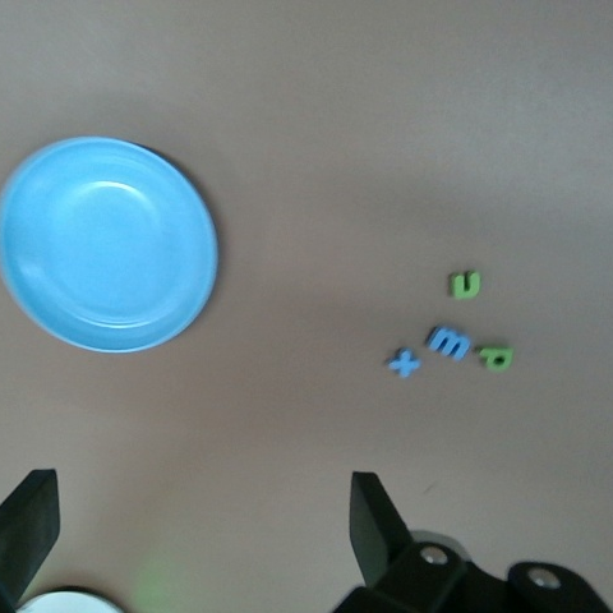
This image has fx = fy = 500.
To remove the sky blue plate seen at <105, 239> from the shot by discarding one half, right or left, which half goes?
Left.
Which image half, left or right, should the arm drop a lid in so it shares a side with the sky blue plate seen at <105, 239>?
Left.
